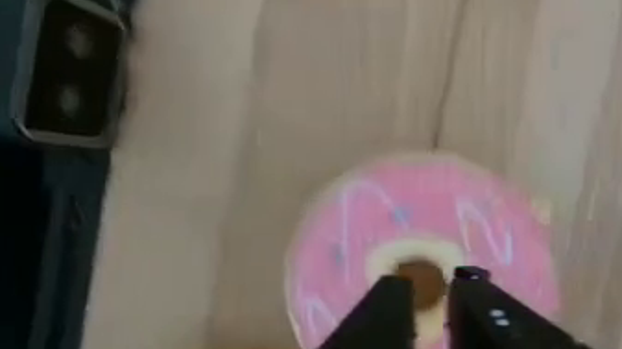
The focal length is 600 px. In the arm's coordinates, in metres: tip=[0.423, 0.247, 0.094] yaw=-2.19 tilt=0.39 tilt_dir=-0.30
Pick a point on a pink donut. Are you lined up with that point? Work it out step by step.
Pink donut: pixel (412, 200)
Where the gripper would land: (436, 259)
Gap right in the image ≈ -0.006 m
Gap up in the image ≈ 0.015 m
Image right, in the arm's axes = (cos(yaw), sin(yaw)) = (cos(-2.19), sin(-2.19)) = (-0.580, -0.814)
Image up, in the arm's axes = (-sin(yaw), cos(yaw)) = (0.814, -0.580)
Move = gap right * image right + gap up * image up = -0.006 * (-0.580, -0.814) + 0.015 * (0.814, -0.580) = (0.016, -0.004) m
New position = tip + move = (0.423, 0.247) + (0.016, -0.004) = (0.439, 0.243) m
Distance to move = sqrt(0.016^2 + (-0.004)^2) = 0.016 m
Lined up (within 0.02 m)? 0.016 < 0.02, so yes
